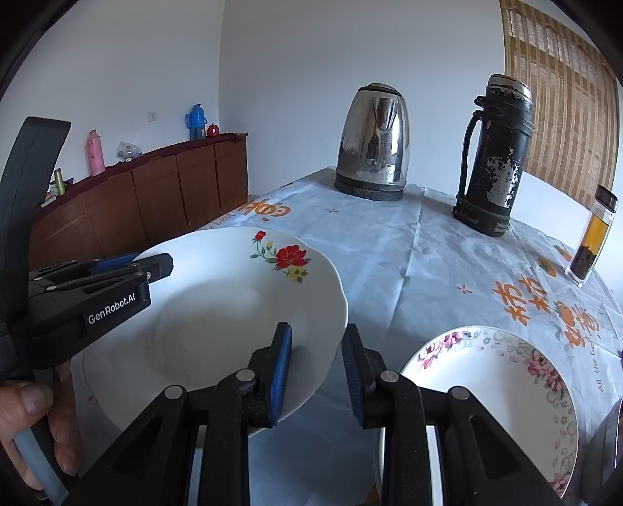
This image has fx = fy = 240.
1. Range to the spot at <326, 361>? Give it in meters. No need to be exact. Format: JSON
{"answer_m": 0.11}
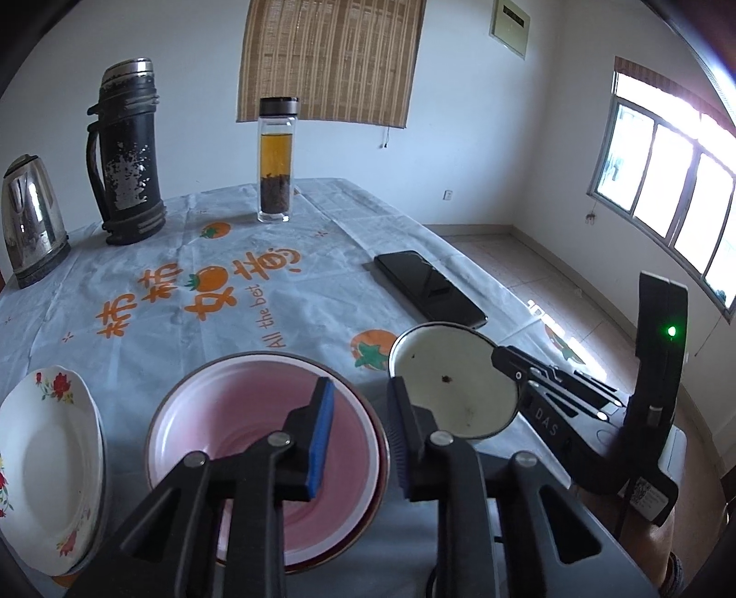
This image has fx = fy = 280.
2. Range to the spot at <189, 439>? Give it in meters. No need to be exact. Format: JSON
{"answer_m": 0.13}
